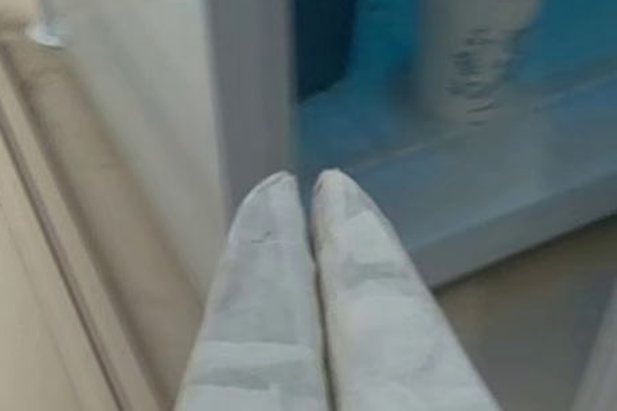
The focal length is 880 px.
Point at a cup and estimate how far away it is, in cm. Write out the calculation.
Position in the image: (465, 75)
Endpoints: (420, 16), (537, 14)
Size in the image = sqrt((537 - 420)**2 + (16 - 14)**2) = 117 px
Physical size ~ 6.1 cm
Distance = focal length * physical size / size in the image = 880 * 6.1 / 117 = 45.9 cm
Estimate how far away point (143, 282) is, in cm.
51.0
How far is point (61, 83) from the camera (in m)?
0.659
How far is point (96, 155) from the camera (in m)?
0.595
